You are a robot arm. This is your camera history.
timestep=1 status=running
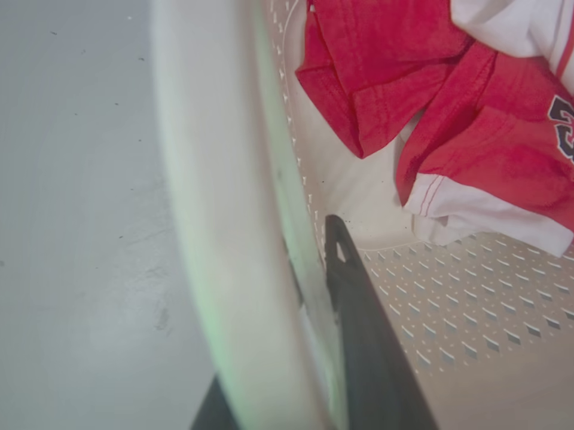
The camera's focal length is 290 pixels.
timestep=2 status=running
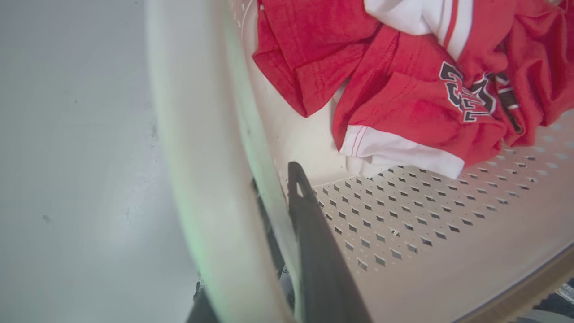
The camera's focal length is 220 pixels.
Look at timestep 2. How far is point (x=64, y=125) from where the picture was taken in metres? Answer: Roughly 0.340 m from the viewpoint.
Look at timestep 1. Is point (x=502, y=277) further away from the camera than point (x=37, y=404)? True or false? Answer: False
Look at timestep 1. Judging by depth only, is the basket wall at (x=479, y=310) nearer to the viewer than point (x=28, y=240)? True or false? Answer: True
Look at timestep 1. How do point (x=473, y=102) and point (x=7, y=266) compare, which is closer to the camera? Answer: Going with point (x=473, y=102).
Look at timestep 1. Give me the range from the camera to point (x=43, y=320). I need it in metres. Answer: That's 0.267 m.
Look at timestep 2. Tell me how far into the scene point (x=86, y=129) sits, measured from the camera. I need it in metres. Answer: The camera is 0.345 m from point (x=86, y=129).
